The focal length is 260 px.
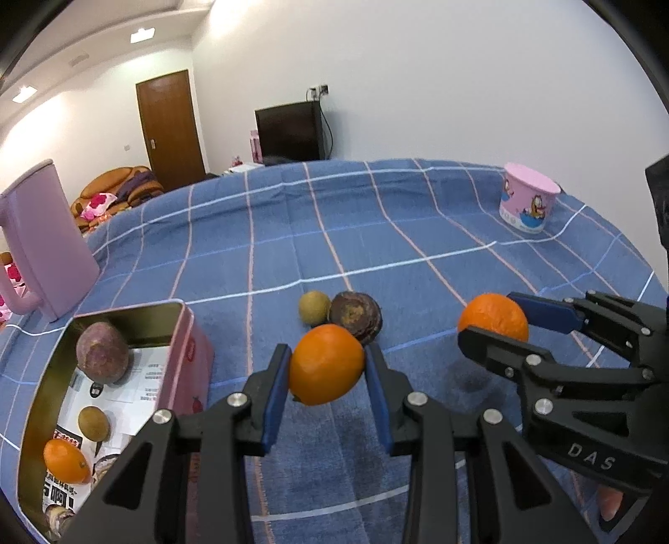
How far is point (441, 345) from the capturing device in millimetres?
167

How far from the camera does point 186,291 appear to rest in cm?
23.4

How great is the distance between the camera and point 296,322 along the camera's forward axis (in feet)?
0.640

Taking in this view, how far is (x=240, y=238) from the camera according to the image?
30.2cm

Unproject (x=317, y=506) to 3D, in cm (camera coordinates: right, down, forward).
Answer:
(-0.5, 11.0, 9.3)

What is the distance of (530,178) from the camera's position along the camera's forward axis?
264 millimetres

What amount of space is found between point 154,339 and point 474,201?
46.0 centimetres

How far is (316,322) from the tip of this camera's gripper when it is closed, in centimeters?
5.5

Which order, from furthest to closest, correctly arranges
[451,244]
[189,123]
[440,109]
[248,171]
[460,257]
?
[189,123]
[440,109]
[248,171]
[451,244]
[460,257]

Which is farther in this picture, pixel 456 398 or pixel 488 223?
pixel 488 223

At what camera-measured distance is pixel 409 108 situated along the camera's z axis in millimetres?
962

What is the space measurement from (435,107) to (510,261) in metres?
1.037

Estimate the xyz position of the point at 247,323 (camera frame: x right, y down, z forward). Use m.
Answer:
(-0.063, 0.030, 0.196)

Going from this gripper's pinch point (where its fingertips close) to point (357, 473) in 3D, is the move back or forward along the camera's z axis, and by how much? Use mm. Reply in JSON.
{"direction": "back", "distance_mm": 23}

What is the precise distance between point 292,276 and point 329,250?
5.6 centimetres

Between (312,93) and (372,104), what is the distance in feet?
1.596

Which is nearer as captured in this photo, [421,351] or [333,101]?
[421,351]

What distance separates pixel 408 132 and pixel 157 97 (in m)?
3.857

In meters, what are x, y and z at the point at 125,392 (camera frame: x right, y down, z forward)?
(-0.159, 0.083, 0.141)

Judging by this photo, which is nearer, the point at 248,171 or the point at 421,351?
the point at 421,351

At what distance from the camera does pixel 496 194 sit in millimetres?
352

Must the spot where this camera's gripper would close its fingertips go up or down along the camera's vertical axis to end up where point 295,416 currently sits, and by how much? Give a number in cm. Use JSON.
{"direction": "down", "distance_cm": 4.2}

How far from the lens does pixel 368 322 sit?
16.3 centimetres

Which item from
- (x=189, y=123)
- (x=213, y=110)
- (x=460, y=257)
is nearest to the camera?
(x=460, y=257)

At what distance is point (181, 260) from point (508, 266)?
0.382m

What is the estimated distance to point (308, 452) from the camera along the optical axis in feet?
0.388

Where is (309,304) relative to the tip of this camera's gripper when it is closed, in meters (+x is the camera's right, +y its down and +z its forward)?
(-0.013, -0.022, 0.053)
